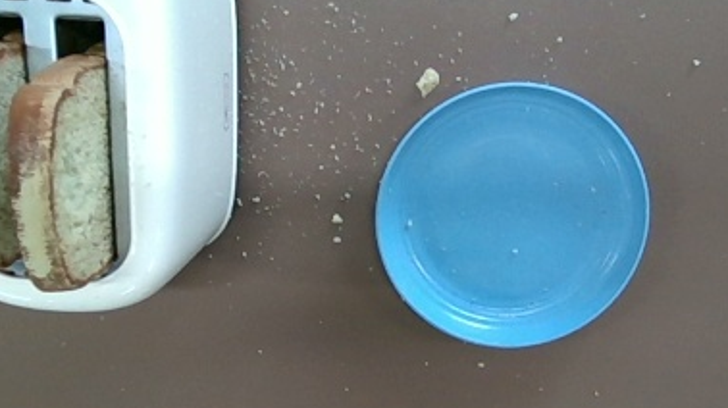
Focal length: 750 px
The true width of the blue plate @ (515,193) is 7.7in.
